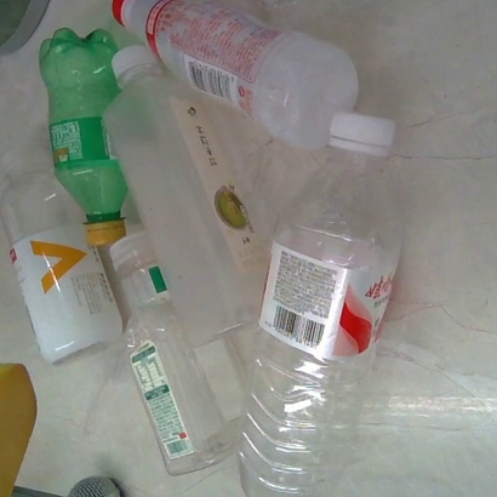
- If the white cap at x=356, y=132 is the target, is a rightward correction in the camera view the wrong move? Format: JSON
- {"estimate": "no"}
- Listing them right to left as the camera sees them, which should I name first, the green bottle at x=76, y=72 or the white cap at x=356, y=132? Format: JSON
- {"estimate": "the white cap"}
